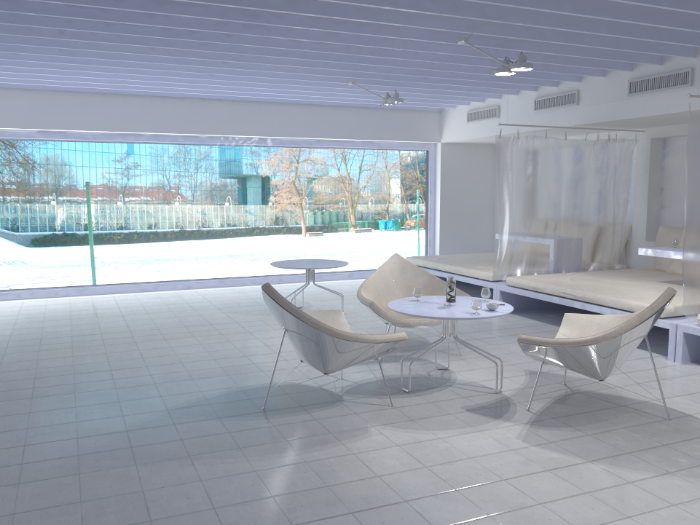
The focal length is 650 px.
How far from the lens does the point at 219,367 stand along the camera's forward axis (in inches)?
187

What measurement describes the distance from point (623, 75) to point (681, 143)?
1.38 metres

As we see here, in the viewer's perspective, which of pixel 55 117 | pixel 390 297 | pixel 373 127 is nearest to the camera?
pixel 390 297

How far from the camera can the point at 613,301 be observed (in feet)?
17.8

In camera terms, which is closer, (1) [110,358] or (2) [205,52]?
(1) [110,358]

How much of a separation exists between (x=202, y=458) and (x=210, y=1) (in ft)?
8.96

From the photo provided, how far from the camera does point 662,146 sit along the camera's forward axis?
7513mm

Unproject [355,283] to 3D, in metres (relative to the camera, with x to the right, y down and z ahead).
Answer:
(0.08, 0.29, 9.01)

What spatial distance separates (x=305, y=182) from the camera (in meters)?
10.7

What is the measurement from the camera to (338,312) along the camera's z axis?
447 centimetres

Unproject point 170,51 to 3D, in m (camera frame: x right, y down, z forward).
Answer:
(-1.56, -1.84, 5.61)

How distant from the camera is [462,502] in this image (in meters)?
2.69

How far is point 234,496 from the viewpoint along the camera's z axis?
2.74 m

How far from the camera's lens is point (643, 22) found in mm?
4541

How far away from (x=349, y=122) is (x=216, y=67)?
3155mm

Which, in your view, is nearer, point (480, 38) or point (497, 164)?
point (480, 38)

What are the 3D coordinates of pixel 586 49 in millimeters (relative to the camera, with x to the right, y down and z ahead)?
(2074, -1870, 5683)

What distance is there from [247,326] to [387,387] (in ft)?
8.44

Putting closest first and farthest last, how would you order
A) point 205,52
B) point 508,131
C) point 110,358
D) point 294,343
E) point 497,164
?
point 294,343 → point 110,358 → point 205,52 → point 497,164 → point 508,131

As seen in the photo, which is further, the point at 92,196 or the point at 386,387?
the point at 92,196

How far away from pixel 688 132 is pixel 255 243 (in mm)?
7049

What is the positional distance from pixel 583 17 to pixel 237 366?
11.9 feet

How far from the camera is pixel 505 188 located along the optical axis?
6808 mm
